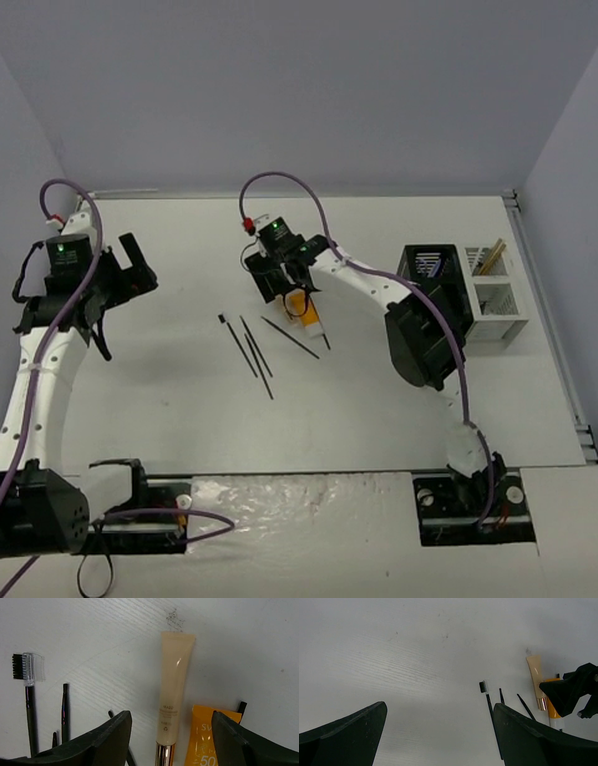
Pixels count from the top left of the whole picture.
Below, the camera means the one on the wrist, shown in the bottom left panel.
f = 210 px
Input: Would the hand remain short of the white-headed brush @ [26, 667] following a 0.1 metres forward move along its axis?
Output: No.
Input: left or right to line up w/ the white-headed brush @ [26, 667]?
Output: left
